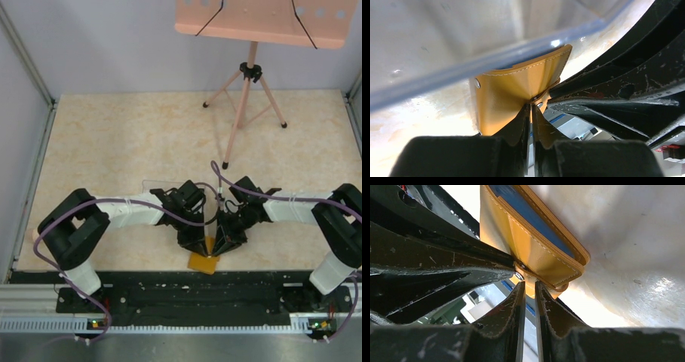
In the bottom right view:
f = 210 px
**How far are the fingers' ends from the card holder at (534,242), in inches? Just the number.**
1.9

